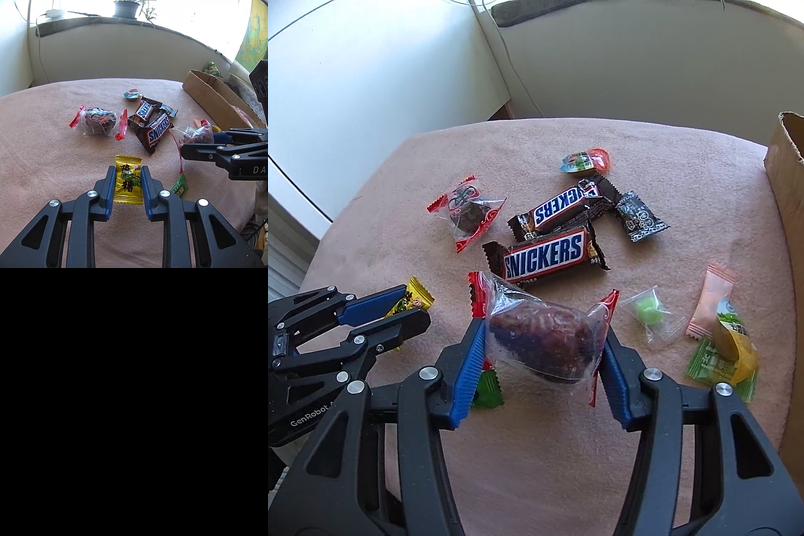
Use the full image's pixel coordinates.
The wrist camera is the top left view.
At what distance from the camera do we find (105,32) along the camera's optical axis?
47.0cm

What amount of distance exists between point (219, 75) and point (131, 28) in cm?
74.5

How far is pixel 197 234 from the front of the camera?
4.9 centimetres

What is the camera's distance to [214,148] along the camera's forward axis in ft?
0.36

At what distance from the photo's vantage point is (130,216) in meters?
0.11

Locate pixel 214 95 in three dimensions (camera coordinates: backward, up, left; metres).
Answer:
(-0.238, 0.089, -0.185)

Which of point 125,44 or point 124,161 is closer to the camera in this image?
point 124,161

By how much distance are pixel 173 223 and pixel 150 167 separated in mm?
108

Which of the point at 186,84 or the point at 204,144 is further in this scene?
the point at 186,84

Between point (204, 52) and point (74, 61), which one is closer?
point (74, 61)

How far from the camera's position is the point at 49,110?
0.19 m

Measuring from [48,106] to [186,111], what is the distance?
0.941 feet

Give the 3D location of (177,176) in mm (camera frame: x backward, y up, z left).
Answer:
(-158, -56, -60)

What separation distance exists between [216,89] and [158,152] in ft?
1.24

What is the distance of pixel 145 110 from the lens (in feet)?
0.69

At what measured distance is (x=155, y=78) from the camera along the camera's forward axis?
0.79m

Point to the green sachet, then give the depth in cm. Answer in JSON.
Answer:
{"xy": [180, 186], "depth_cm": 14.0}

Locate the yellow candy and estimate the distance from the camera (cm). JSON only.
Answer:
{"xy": [129, 179], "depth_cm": 11.0}

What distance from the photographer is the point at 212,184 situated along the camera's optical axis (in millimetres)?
155
